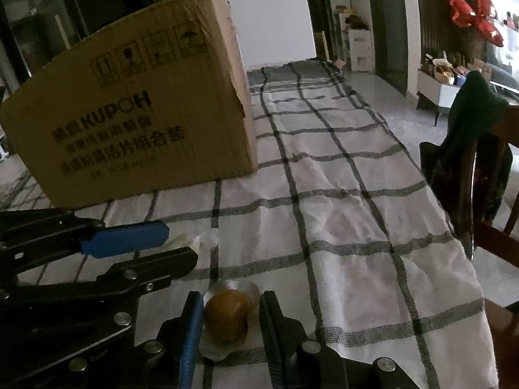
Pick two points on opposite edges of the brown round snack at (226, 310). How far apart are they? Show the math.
Physical size: about 2.5 cm
Endpoints: (221, 340), (231, 289)
Size in pixels = sqrt((231 - 221)^2 + (340 - 289)^2) = 52 px
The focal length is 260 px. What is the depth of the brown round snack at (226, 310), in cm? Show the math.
Depth = focal length * physical size / size in pixels = 260 * 2.5 / 52 = 12.5 cm
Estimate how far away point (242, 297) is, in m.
0.122
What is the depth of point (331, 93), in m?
0.304
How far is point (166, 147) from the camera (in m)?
0.189
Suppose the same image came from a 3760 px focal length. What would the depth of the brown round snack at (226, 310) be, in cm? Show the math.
Depth = focal length * physical size / size in pixels = 3760 * 2.5 / 52 = 180.8 cm
